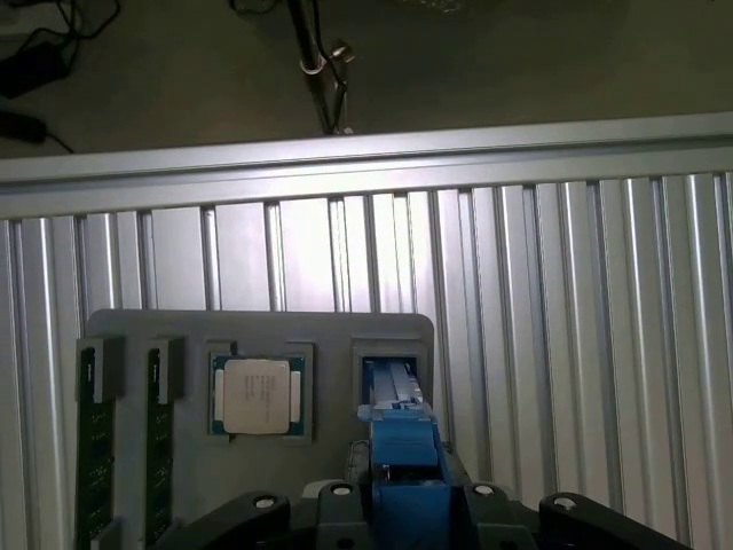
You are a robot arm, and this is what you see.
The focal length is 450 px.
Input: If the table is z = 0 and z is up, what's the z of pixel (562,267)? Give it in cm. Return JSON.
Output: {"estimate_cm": 0.0}
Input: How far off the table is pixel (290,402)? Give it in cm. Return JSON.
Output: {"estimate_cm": 2.3}
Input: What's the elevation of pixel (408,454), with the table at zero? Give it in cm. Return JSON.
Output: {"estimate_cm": 16.6}
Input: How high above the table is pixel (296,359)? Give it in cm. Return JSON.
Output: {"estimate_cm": 2.0}
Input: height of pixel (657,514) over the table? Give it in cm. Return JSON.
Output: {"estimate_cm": 0.0}
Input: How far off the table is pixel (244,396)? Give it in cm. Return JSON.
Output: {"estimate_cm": 2.4}
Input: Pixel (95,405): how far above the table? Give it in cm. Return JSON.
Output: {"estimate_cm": 2.9}
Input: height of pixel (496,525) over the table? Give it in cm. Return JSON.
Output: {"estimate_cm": 19.2}
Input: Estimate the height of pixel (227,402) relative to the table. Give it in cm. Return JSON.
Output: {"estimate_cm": 2.5}
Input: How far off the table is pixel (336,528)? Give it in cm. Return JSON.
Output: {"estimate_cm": 19.3}
